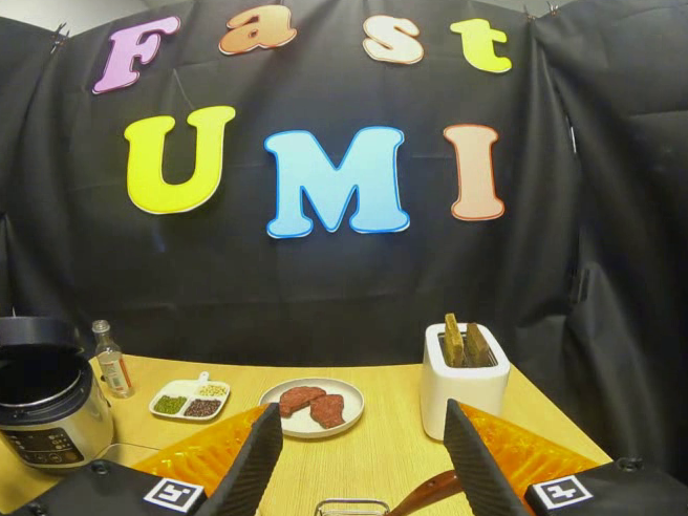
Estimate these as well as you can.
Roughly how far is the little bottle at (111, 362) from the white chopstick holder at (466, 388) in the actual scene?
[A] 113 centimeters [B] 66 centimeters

B

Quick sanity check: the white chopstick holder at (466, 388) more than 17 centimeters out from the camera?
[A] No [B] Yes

B

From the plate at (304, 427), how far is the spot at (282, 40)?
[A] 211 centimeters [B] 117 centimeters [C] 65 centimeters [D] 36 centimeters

B

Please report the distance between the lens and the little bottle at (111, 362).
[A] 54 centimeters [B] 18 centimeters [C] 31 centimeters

A

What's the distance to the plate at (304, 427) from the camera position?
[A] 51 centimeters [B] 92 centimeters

A

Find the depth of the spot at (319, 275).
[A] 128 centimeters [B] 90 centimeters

B

